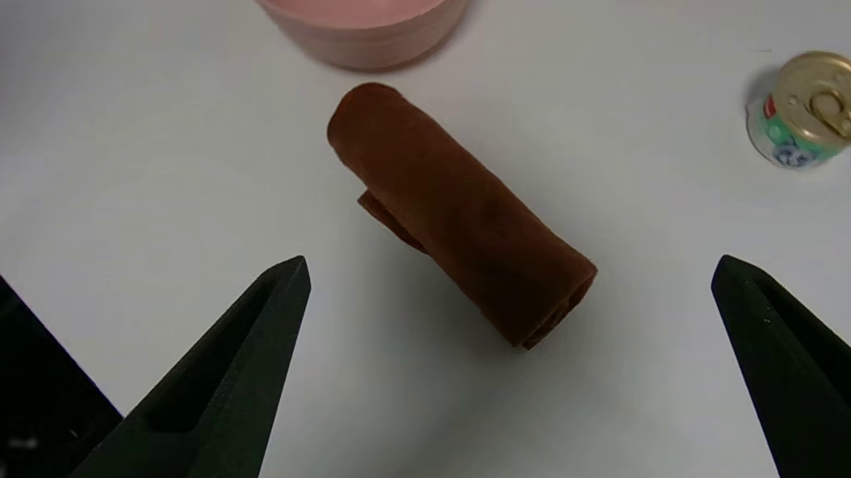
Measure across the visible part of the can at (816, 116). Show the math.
Real size ≈ 6.6 cm
Edges: (786, 63), (838, 154)
Size in the image = √((838 - 786)² + (154 - 63)²) = 105 px
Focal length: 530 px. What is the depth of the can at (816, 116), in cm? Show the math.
Distance from the camera = focal length · real size / size in the image = 530 · 6.6 / 105 = 33.3 cm
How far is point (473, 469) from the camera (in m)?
0.295
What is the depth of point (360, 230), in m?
0.330
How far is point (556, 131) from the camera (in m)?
0.354
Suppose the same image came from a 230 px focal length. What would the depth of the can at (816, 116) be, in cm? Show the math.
Distance from the camera = focal length · real size / size in the image = 230 · 6.6 / 105 = 14.5 cm
